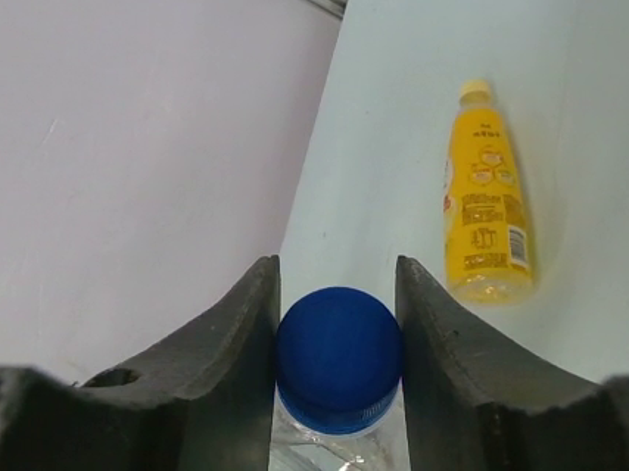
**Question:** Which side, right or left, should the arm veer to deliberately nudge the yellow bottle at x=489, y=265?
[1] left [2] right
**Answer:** 2

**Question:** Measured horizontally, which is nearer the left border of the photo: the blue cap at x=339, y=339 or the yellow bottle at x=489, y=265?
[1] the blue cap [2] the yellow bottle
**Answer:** 1

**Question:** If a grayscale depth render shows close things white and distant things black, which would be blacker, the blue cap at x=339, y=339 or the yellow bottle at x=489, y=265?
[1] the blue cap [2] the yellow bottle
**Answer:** 2

